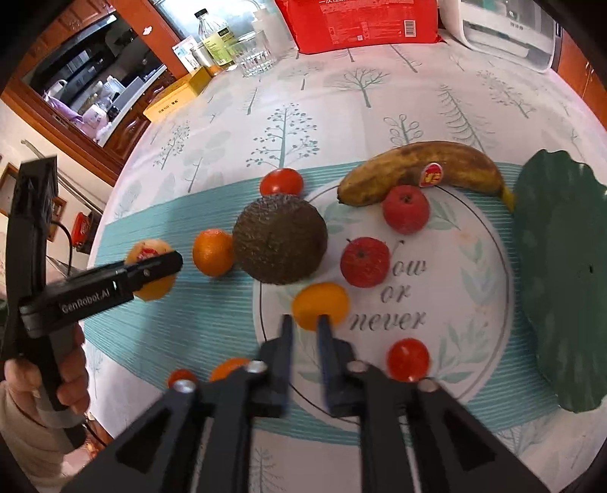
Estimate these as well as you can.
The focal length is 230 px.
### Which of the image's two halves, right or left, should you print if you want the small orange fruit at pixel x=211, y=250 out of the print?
right

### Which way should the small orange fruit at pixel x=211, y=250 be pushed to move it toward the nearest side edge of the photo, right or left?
left

